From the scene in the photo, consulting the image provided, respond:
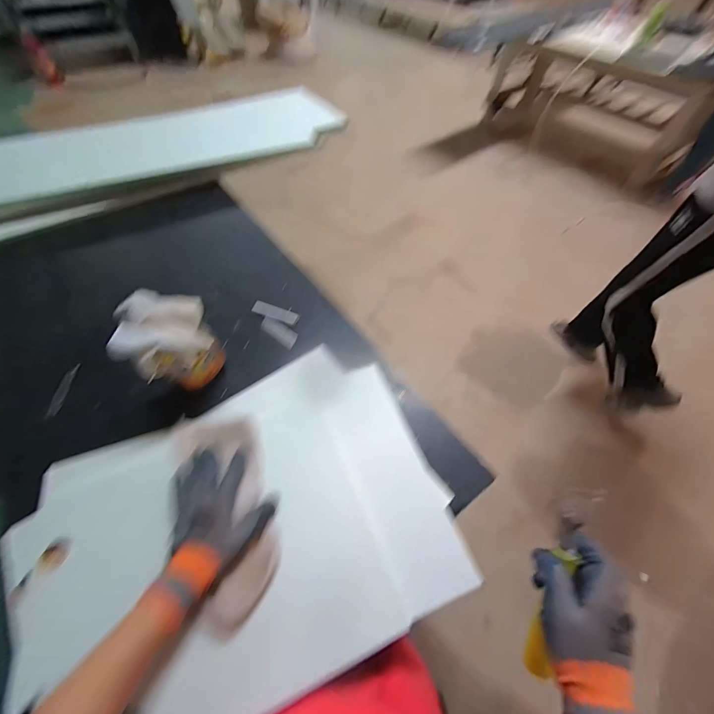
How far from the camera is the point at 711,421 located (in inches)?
48.65

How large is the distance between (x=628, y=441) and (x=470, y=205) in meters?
1.40

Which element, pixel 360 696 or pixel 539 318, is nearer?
pixel 360 696

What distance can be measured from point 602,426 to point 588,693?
1.50 m

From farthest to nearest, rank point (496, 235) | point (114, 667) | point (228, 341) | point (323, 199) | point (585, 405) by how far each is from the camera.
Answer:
point (323, 199), point (496, 235), point (585, 405), point (228, 341), point (114, 667)

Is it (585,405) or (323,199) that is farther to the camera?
(323,199)

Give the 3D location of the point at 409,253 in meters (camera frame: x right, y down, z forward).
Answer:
(0.296, -0.594, 1.803)

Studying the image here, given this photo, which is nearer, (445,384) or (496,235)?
(445,384)

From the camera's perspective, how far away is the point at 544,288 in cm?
170.9

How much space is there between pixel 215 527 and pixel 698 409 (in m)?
1.70

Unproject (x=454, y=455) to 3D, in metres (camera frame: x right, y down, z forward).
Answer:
(0.166, 0.165, 0.549)

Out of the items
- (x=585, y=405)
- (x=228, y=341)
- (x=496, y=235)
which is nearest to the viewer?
(x=228, y=341)

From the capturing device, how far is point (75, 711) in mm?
275

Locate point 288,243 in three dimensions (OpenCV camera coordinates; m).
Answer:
(-0.327, -0.548, 1.517)

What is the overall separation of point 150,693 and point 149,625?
9.4 cm

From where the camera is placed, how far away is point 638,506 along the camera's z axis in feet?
4.26

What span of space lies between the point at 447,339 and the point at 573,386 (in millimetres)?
633

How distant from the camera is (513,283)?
175.1cm

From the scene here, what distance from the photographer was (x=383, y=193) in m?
2.04

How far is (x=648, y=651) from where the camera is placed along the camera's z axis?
1064mm

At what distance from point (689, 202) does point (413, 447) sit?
3.916ft

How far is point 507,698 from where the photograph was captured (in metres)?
1.03

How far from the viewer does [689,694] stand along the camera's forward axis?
979 mm
